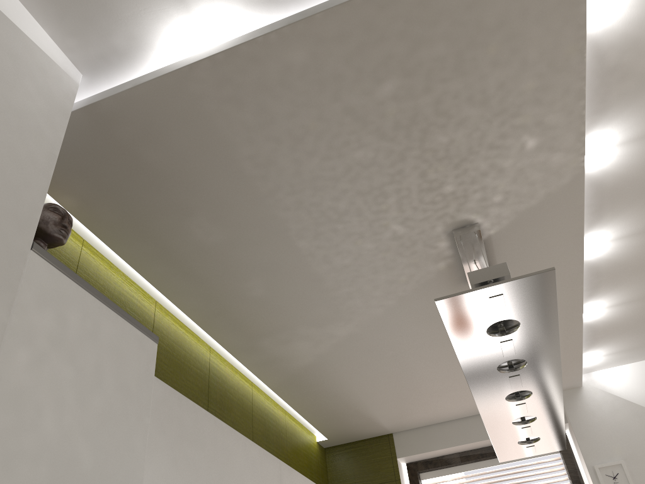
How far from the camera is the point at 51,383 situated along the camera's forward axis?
1265 millimetres

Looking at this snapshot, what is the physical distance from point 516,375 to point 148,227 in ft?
4.90

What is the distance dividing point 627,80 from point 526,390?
1174mm

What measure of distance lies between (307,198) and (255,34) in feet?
2.30

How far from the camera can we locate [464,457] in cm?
418

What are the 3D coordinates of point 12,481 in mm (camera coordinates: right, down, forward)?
(-608, 470, 1095)

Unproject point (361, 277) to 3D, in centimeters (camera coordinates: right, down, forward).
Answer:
(18, 17, 262)

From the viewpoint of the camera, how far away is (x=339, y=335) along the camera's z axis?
9.94 feet

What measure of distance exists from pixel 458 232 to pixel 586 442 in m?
2.24

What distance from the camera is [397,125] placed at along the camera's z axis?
1.92 meters

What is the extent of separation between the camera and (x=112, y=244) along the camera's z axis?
2.27 meters

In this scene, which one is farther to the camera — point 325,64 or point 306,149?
point 306,149

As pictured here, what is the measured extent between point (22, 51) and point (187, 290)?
51.3 inches

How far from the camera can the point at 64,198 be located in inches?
80.4

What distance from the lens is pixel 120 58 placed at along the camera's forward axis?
172 cm

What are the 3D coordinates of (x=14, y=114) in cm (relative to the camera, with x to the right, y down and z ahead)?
(-77, -32, 140)

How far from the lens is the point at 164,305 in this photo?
2.72 meters

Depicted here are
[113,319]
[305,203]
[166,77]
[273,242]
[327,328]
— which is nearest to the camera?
[113,319]

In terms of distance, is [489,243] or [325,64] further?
[489,243]

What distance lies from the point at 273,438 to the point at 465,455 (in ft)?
5.14

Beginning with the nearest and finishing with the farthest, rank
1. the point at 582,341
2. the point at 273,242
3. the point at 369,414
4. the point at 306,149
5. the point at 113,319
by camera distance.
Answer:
the point at 113,319, the point at 306,149, the point at 273,242, the point at 582,341, the point at 369,414

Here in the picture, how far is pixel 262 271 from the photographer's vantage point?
251 cm
